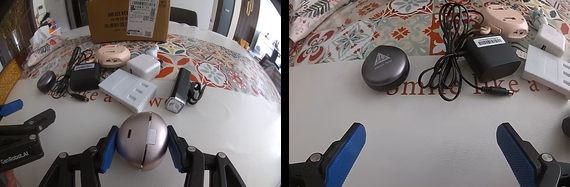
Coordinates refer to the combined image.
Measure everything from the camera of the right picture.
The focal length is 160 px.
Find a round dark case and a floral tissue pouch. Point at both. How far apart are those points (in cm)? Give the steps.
Round dark case: pixel (385, 68), depth ≈ 15.9 cm
Floral tissue pouch: pixel (313, 11), depth ≈ 26.7 cm
Gap across the image ≈ 26.3 cm
Depth gap = 26.7 - 15.9 = 10.8 cm
Distance = sqrt(gap across the image^2 + depth gap^2) = sqrt(26.3^2 + 10.8^2) = 28.4 cm
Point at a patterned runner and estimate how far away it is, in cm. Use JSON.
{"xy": [381, 26], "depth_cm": 25.1}
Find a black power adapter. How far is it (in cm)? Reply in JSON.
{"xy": [492, 60], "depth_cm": 14.6}
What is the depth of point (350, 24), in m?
0.27
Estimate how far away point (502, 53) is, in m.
0.15
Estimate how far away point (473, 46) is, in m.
0.15
